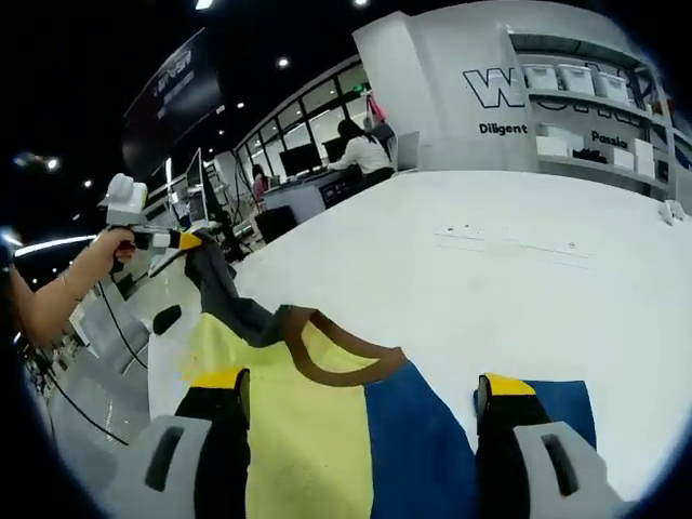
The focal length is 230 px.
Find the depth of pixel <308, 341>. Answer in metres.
The camera is 0.249 metres from pixel <308, 341>.

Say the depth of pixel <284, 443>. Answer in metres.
Pixel <284, 443> sits about 0.146 metres away.

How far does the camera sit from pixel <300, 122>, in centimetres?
The camera is 379.8 centimetres from pixel <300, 122>.

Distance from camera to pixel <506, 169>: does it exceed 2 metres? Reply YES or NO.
NO

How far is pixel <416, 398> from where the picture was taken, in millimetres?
It's about 157 millimetres away.

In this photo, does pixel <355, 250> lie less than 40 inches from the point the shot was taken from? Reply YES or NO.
YES

